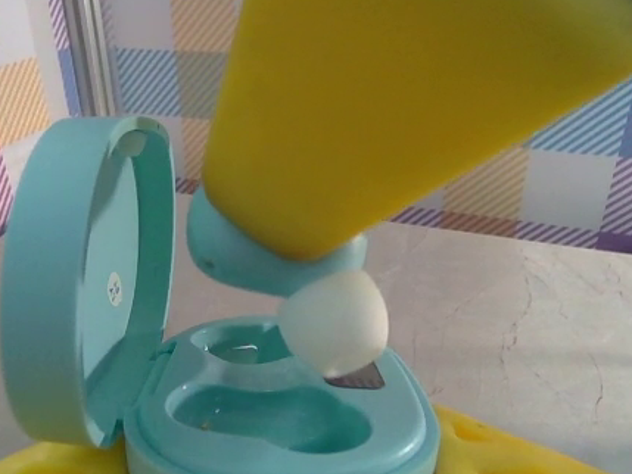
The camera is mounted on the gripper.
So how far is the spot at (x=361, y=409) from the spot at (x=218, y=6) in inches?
27.5 inches
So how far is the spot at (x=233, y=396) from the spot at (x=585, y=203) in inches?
26.4 inches
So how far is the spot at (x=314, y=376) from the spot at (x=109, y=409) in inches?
1.0 inches
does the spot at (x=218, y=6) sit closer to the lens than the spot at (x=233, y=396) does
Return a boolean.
False
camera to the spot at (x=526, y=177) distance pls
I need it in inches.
26.4 inches
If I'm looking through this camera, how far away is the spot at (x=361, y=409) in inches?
2.7 inches
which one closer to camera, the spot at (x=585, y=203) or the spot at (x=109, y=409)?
The spot at (x=109, y=409)
